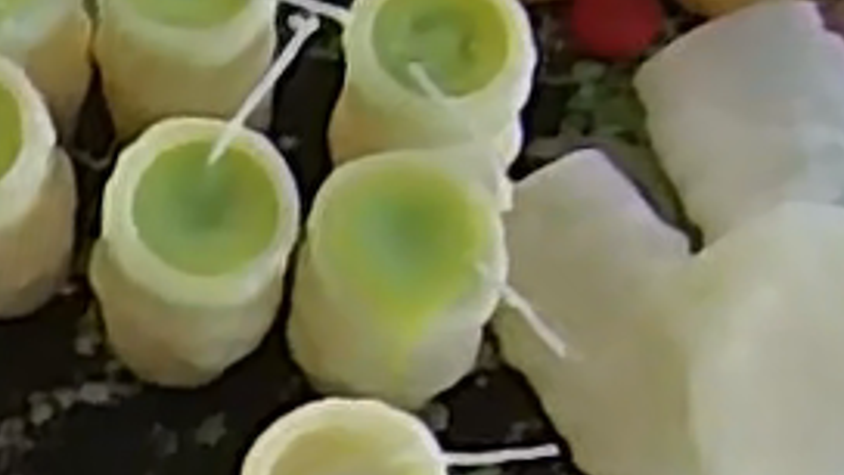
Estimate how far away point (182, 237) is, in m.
0.52
